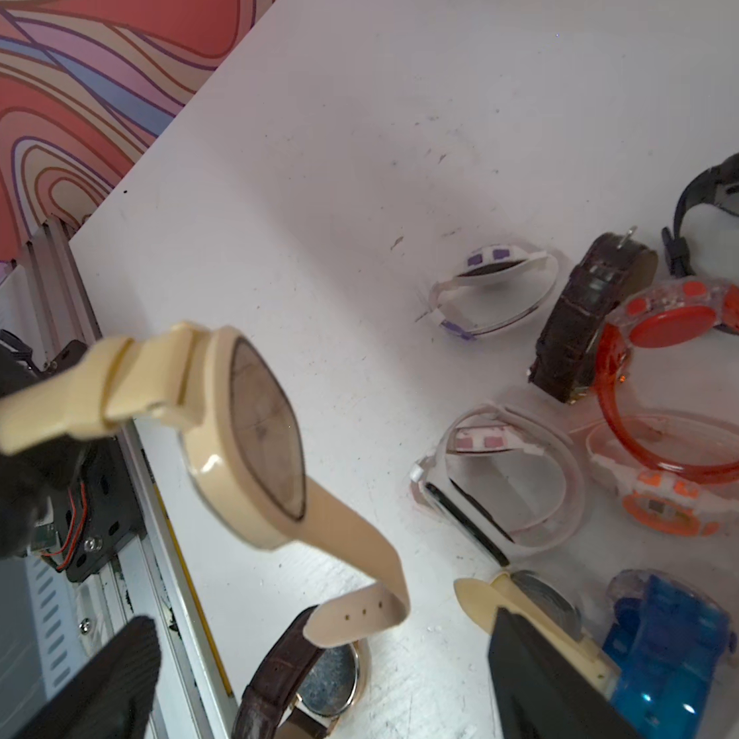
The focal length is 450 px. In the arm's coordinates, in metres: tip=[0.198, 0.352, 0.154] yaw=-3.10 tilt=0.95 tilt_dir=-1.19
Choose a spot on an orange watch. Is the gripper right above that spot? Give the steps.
Orange watch: at (675, 311)
Going straight down, the gripper lands at: (457, 617)
Offset right in the picture ≈ 0.104 m
Offset up in the picture ≈ 0.106 m
Picture right, in the arm's axes = (cos(yaw), sin(yaw)) = (cos(-3.10), sin(-3.10)) = (-0.999, -0.042)
Picture up, in the arm's axes = (-sin(yaw), cos(yaw)) = (0.042, -0.999)
Move = offset right * picture right + offset up * picture up = 0.104 * (-0.999, -0.042) + 0.106 * (0.042, -0.999) = (-0.099, -0.110) m
Goal = tip + move = (0.198, 0.352) + (-0.099, -0.110) = (0.099, 0.242) m
Length of the move = sqrt((-0.099)^2 + (-0.110)^2) = 0.148 m
Lined up (within 0.02 m)? 0.148 >= 0.02, so no
